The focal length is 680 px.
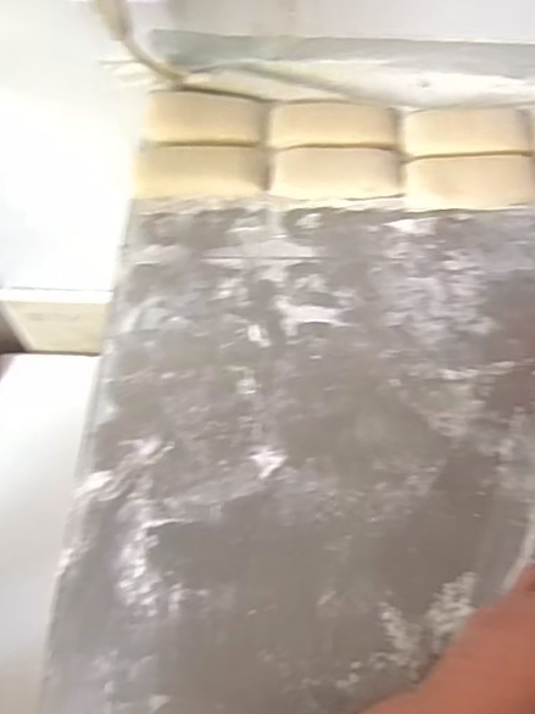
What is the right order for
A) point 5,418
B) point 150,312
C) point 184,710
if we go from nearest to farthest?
point 184,710
point 150,312
point 5,418

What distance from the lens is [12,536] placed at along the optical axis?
112.5cm

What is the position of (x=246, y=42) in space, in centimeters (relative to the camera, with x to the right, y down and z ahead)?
(-2.0, -30.0, 63.0)

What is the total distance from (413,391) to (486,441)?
64mm

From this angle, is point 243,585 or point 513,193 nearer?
point 243,585

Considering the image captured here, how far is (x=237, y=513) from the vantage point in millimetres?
480

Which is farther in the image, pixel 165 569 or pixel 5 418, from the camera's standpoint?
pixel 5 418

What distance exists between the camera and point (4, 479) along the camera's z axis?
1.145m

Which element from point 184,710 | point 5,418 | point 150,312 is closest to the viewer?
point 184,710

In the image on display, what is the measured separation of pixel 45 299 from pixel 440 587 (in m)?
0.843

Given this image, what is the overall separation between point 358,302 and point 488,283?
0.109 metres

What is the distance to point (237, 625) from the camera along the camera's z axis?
17.67 inches

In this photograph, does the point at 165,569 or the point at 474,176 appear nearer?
the point at 165,569

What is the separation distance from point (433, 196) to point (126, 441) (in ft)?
1.085

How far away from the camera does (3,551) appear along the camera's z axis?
1117 millimetres

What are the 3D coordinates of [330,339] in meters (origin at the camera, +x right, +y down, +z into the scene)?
(0.050, -0.014, 0.535)

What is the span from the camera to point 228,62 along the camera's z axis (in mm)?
641

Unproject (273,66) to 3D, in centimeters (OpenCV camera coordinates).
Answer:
(0.6, -28.3, 64.5)

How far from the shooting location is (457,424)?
49.7cm

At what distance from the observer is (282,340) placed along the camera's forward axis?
1.761 feet

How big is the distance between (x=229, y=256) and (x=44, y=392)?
727 millimetres

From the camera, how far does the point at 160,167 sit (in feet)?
1.987

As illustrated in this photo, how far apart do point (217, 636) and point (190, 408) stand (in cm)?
15.6
